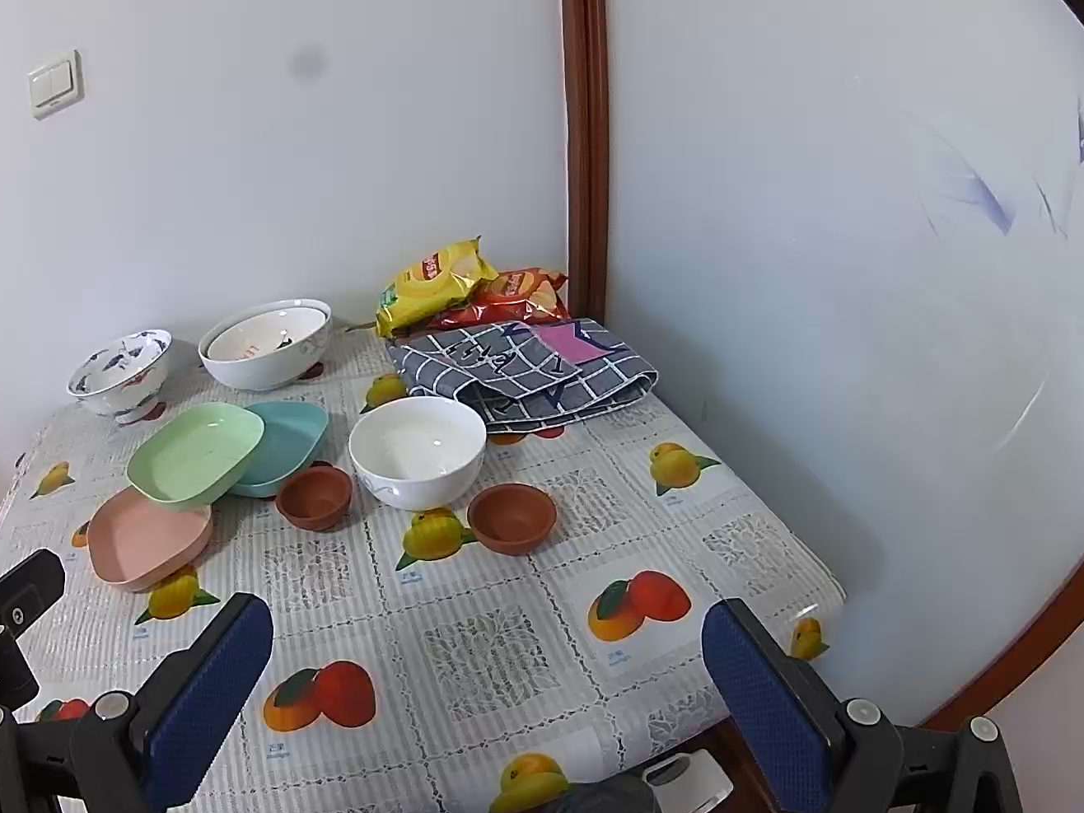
Width-wise, the white bowl at pixel [416, 453] comes in at 12 cm.
For the teal plate at pixel [296, 427] versus the small brown dish at pixel [315, 497], closer to the camera is the small brown dish.
